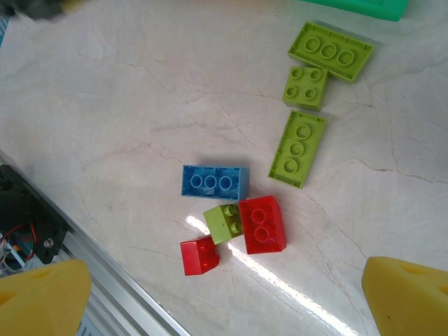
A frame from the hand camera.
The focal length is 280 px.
the blue brick located at (x=215, y=182) distance (gripper tips) (mm): 183
the small lime brick located at (x=224, y=222) distance (gripper tips) (mm): 154
the aluminium rail located at (x=106, y=280) distance (gripper tips) (mm): 316
